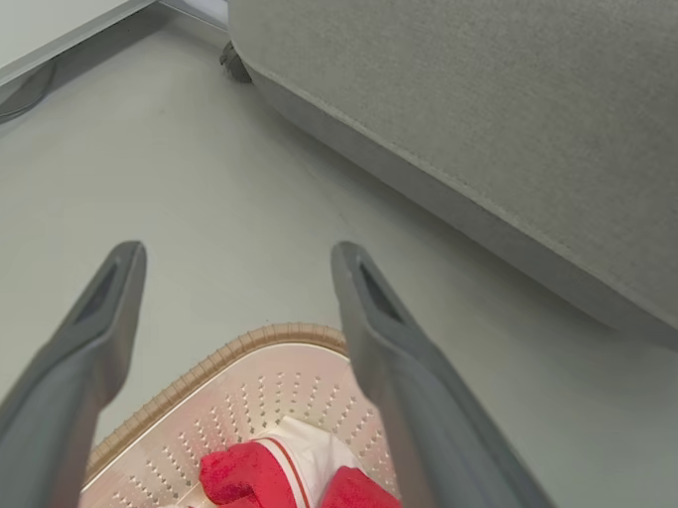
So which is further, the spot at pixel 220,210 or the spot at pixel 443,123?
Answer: spot at pixel 220,210
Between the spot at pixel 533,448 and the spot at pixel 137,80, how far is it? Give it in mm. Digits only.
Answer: 633
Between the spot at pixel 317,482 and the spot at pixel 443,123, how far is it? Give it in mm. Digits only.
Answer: 285
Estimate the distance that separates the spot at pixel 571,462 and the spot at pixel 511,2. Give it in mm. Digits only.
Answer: 365
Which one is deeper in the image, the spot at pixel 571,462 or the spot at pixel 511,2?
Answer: spot at pixel 571,462
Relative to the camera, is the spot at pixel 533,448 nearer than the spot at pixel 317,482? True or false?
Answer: false
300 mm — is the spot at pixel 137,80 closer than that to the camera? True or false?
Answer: false
